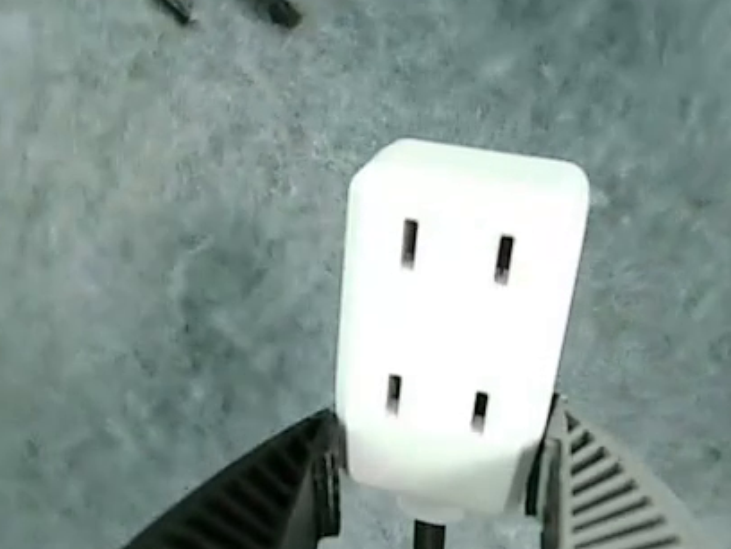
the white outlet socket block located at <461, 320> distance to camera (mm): 111
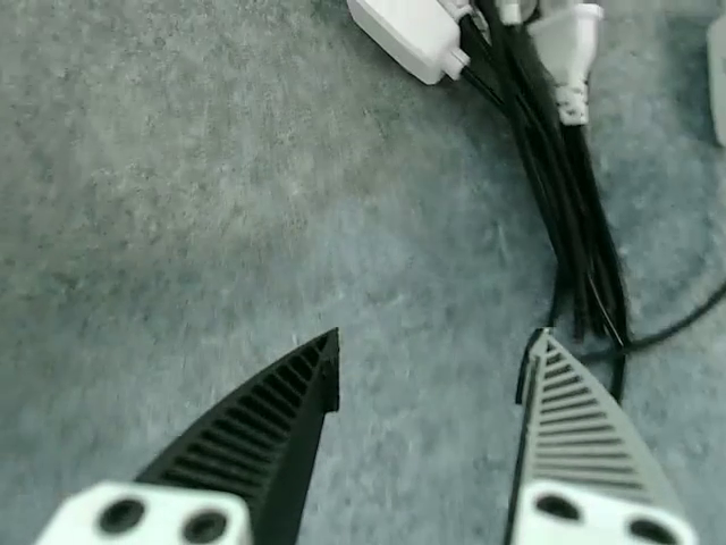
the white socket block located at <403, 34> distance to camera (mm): 198
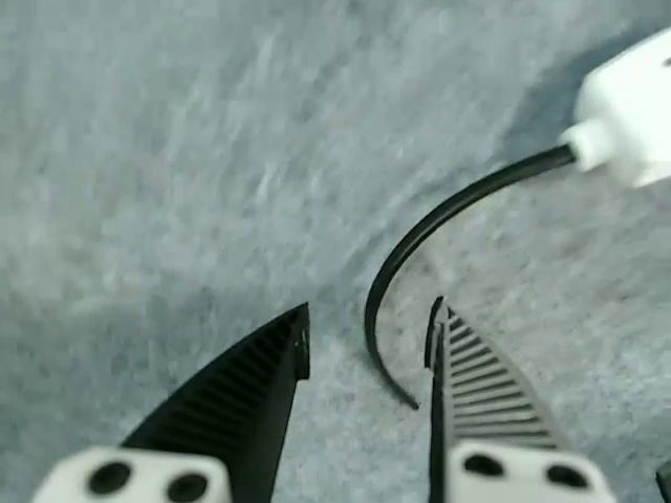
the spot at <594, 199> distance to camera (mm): 140
